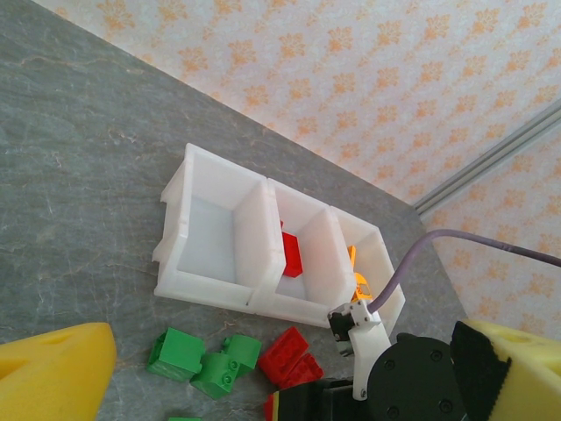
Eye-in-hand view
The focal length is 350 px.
**Question:** To steer the gripper toward the green block at (x=176, y=354), which vertical direction in the image is correct?
**Answer:** down

**Question:** Which horizontal way, in image terms, does the green block at (x=176, y=354) need to be moved to align with the gripper?
**Answer:** right

**Question:** Moving 4.9 inches along the pointing direction, do the gripper's fingertips undershoot the studs-up green brick at (x=244, y=348)? (yes/no)
**Answer:** Yes

**Question:** Which direction, right or left, takes the gripper closer to the studs-up green brick at (x=244, y=348)?
**Answer:** left

